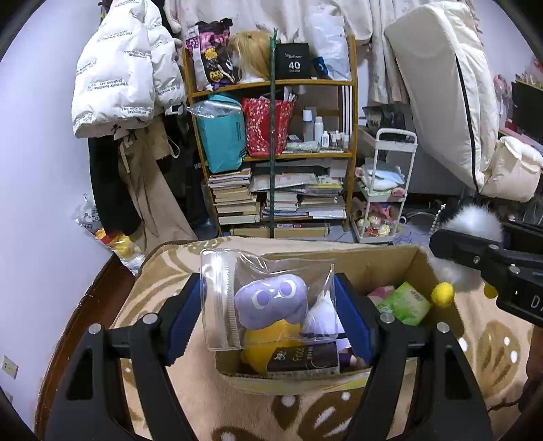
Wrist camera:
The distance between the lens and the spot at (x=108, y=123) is 18 in.
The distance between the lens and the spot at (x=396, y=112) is 23 in.
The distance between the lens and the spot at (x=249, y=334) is 4 in.
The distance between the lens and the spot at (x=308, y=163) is 37 in.
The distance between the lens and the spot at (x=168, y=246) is 20 in.
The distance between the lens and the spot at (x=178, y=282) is 14 in.
